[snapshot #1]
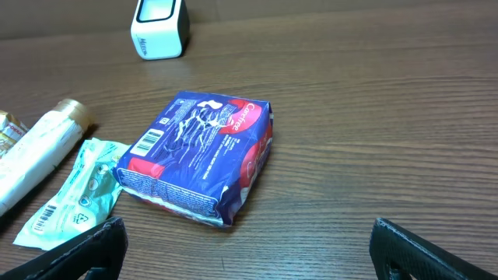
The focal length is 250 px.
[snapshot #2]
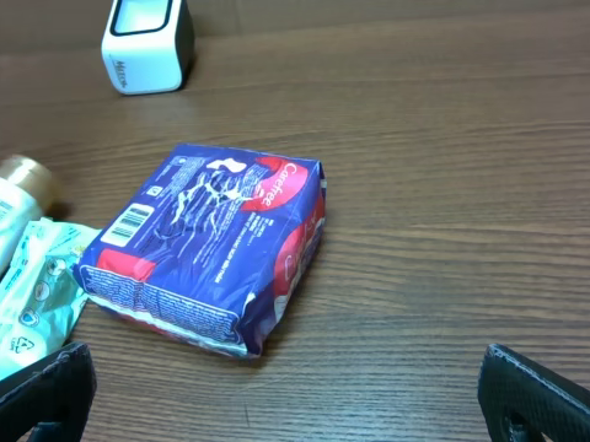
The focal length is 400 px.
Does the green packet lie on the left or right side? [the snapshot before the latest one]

left

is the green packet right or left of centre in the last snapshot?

left

